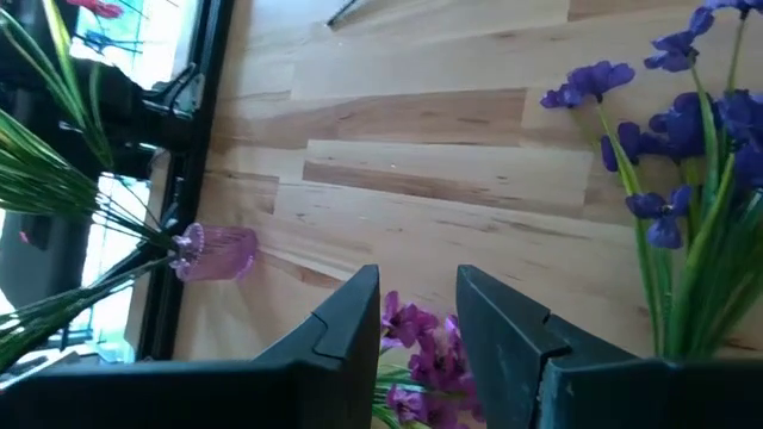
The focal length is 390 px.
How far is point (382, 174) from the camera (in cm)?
34.9
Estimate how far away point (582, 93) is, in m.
0.233
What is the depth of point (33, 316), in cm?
33.7
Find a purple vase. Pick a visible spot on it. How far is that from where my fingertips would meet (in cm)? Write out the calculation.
Where the fingertips would meet: at (426, 280), depth ~ 10.9 cm
Purple vase: at (217, 252), depth ~ 42.4 cm
Forward = object depth - fingertip depth = 42.4 - 10.9 = 31.5 cm
Right of the fingertips ~ -19.9 cm
Down from the fingertips ~ 2.3 cm
Total distance = sqrt(forward**2 + right**2 + down**2) = sqrt(31.5**2 + (-19.9)**2 + 2.3**2) = 37.3 cm
